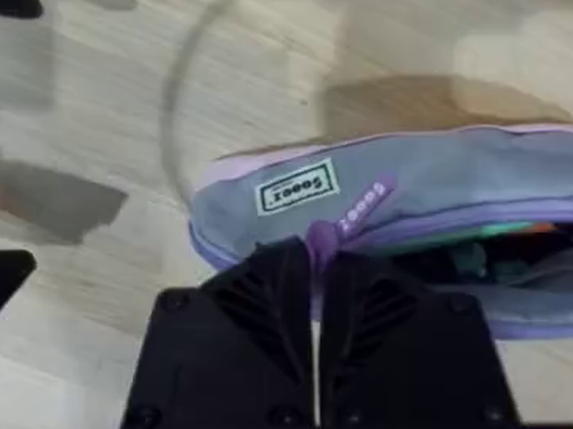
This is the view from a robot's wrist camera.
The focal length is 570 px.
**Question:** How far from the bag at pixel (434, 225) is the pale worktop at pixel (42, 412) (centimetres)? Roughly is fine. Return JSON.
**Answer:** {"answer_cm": 30}

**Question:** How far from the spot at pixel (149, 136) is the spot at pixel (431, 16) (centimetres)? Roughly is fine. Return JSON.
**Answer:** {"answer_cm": 16}

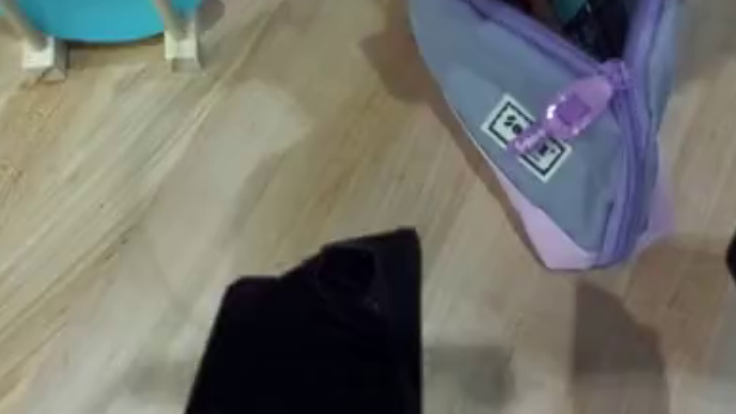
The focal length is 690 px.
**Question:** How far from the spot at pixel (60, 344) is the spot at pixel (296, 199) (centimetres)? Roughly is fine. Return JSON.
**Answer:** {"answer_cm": 12}

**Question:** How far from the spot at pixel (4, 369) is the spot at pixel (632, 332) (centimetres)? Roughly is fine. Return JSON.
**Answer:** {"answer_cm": 29}

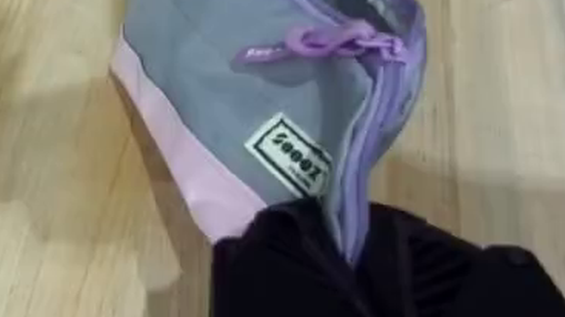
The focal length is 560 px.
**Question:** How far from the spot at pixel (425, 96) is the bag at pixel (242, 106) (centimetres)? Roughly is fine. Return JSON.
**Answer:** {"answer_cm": 20}

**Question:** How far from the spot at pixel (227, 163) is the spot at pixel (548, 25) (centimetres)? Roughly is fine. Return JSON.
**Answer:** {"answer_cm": 32}

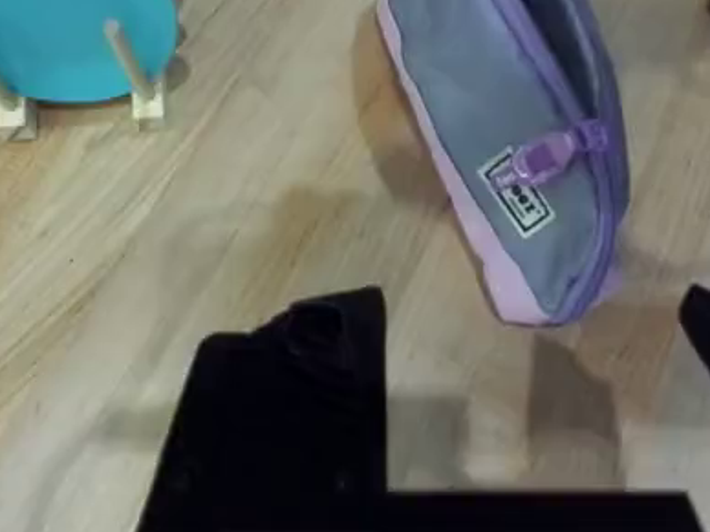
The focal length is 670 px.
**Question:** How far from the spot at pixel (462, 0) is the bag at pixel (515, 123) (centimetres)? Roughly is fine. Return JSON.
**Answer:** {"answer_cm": 6}

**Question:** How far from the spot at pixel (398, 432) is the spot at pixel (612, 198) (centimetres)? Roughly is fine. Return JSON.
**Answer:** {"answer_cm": 15}

